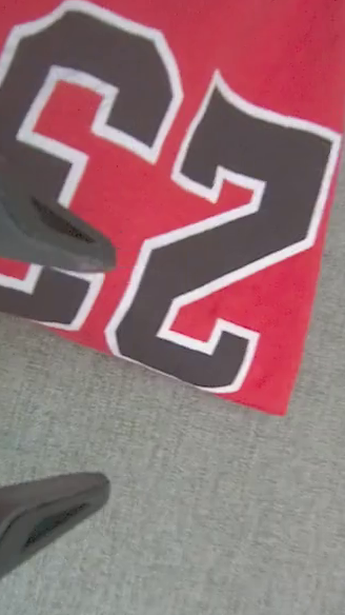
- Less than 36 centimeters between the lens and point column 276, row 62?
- Yes
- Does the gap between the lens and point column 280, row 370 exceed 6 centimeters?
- Yes
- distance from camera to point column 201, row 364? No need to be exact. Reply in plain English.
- Point column 201, row 364 appears at a camera distance of 15 centimeters.
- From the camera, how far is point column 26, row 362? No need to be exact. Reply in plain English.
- Point column 26, row 362 is at a depth of 15 centimeters.
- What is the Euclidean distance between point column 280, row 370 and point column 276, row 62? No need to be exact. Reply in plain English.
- The 3D distance between point column 280, row 370 and point column 276, row 62 comes to 9 centimeters.
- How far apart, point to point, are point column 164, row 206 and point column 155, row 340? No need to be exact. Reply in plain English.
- The segment joining point column 164, row 206 and point column 155, row 340 has a length of 4 centimeters.
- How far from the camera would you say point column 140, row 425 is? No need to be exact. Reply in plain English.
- From the lens, point column 140, row 425 is about 15 centimeters away.
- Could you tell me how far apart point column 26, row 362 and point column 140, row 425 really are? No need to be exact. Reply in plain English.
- Point column 26, row 362 and point column 140, row 425 sit about 4 centimeters from each other.
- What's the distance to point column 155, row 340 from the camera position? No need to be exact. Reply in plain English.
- Point column 155, row 340 appears at a camera distance of 14 centimeters.
